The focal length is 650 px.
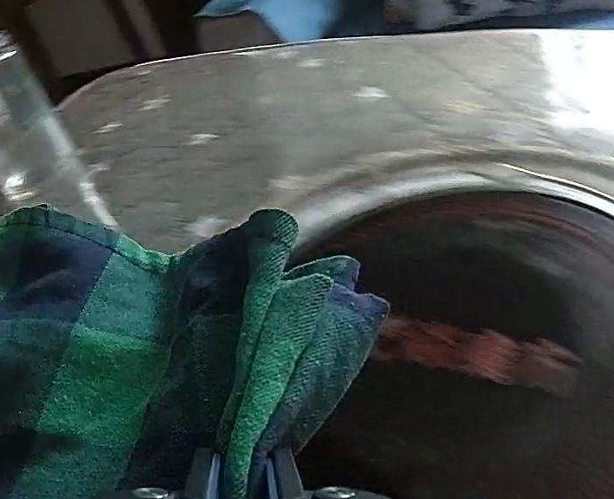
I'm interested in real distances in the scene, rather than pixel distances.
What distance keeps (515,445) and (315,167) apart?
0.800 ft

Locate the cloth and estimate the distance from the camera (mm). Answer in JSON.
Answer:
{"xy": [100, 368], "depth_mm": 205}

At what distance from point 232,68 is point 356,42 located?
0.430ft

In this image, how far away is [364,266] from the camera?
12.68 inches

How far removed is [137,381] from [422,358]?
0.119 metres

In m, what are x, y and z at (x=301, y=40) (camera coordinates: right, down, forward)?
(-0.005, -0.496, 1.480)

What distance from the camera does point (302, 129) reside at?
0.461 m

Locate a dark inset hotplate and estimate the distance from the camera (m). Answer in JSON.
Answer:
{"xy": [518, 368], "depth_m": 0.241}

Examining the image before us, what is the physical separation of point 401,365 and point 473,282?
57 mm

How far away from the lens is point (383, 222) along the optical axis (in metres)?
0.348

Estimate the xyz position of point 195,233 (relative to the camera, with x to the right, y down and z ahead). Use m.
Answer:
(-0.068, -0.010, 0.394)

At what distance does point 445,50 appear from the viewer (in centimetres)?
50.4

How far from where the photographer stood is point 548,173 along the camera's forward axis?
1.102ft

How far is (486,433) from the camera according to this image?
0.222 m

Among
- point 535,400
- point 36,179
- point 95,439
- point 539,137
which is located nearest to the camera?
point 95,439

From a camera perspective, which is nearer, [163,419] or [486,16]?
[163,419]

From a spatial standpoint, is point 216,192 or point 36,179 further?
point 36,179

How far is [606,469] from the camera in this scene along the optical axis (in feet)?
0.635

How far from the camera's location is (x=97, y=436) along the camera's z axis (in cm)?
19.2
